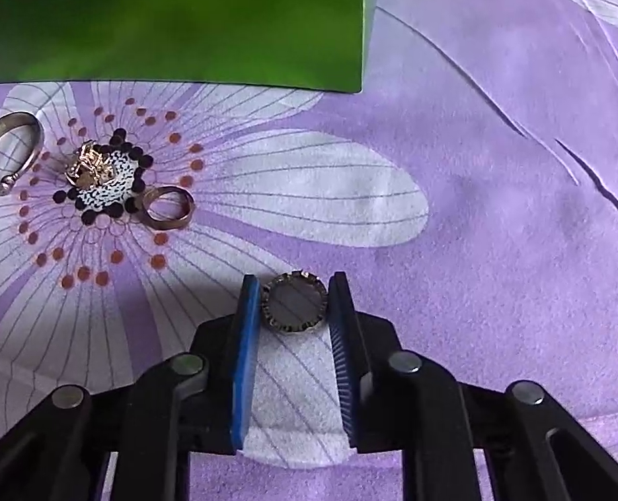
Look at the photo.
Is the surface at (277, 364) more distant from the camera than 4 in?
Yes
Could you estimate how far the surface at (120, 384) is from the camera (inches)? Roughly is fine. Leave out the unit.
5
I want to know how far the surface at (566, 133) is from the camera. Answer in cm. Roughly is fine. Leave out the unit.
17
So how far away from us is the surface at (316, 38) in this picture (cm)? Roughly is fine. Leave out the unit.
16
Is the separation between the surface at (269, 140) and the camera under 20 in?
Yes
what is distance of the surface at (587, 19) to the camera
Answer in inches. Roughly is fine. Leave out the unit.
9
